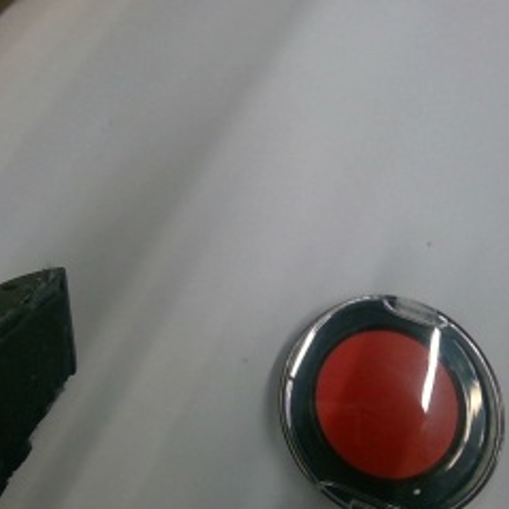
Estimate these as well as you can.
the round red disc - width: 40 millimeters
